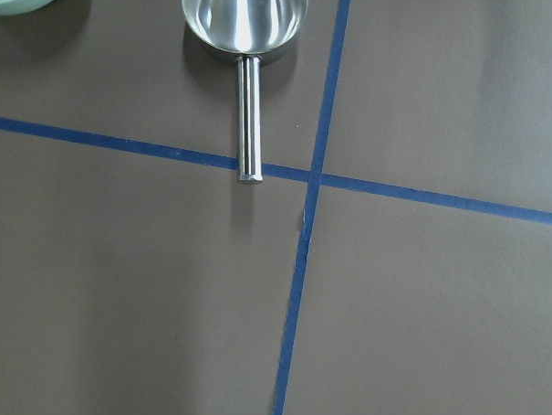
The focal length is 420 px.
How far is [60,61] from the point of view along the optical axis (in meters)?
0.350

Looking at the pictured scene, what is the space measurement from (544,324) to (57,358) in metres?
0.424

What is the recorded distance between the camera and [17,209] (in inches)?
13.57

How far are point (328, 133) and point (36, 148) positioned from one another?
0.245 meters

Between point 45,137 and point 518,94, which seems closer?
point 45,137

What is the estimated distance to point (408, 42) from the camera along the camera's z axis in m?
0.377

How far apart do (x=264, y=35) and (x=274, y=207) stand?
0.467 feet

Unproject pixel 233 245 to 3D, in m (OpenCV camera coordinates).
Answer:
(-0.037, 0.032, 0.360)

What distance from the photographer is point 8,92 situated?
1.136 ft

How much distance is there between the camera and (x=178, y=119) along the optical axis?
0.358 m

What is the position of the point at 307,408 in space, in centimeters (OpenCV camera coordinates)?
(2.7, 17.2, 36.2)

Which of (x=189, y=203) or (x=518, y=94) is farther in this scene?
(x=518, y=94)

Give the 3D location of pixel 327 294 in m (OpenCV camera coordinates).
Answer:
(0.044, 0.075, 0.366)

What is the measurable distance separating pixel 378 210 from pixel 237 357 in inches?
6.89

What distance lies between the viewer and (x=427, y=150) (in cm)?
37.6

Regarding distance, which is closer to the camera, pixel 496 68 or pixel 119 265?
pixel 119 265

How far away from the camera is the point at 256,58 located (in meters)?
0.324

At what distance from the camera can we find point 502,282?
379 millimetres

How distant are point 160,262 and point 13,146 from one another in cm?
15.4

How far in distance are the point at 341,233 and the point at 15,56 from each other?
312 millimetres

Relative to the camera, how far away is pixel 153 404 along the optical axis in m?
0.351
